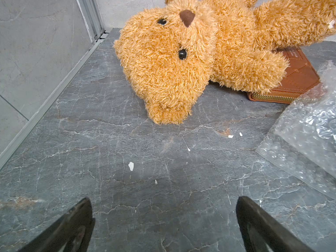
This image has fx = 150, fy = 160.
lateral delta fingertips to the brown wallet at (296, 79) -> right 7.5 inches
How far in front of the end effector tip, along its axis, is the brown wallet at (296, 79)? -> 6.2 inches
